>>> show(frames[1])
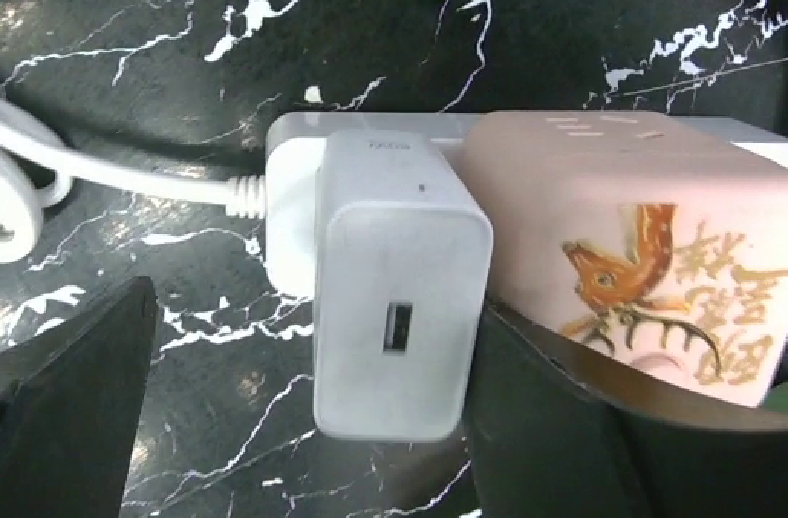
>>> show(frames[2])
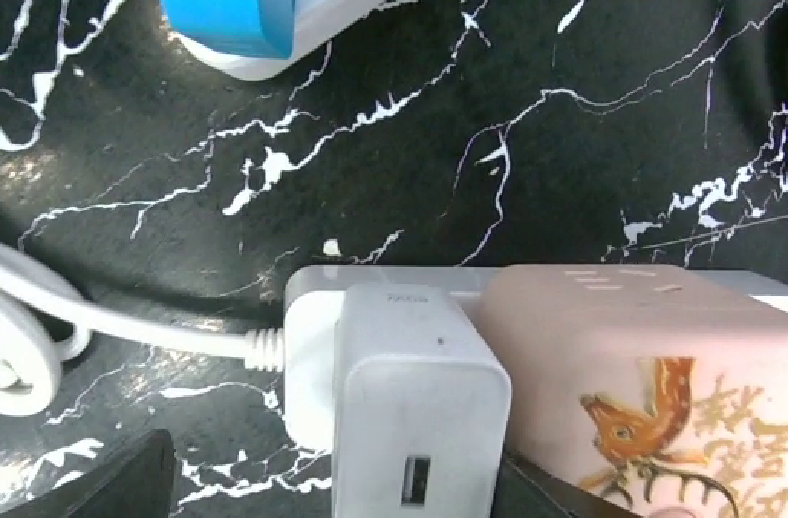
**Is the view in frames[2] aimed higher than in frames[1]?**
yes

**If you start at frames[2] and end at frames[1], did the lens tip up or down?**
down

